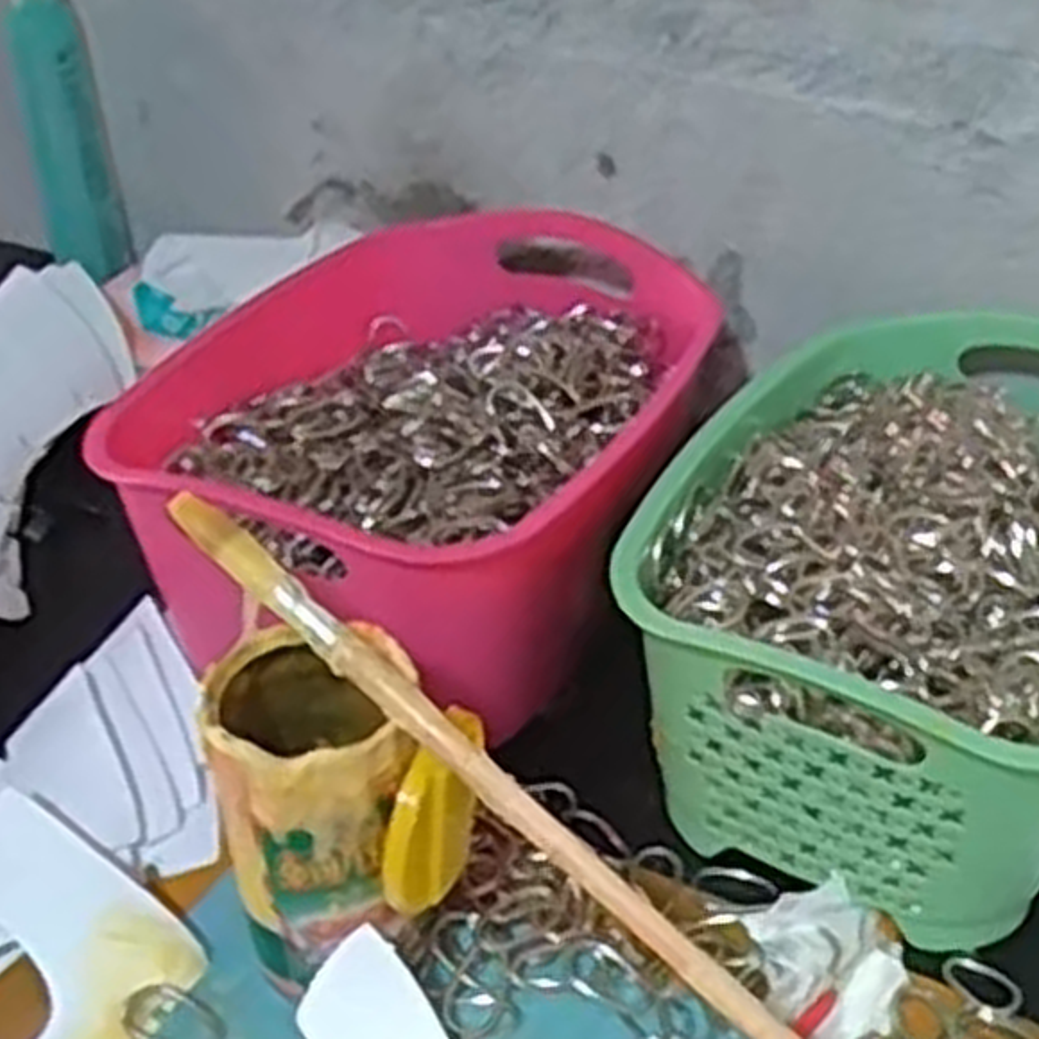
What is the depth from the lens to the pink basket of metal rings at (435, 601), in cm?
64.0
